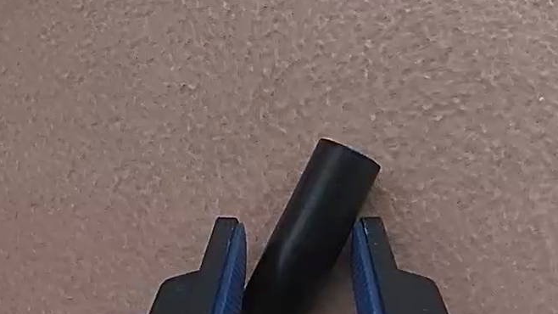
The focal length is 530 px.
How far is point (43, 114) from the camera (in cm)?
15.9
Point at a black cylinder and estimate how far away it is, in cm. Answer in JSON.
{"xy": [320, 215], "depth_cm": 11.7}
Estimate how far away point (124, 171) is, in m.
0.146
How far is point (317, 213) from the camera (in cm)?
11.7
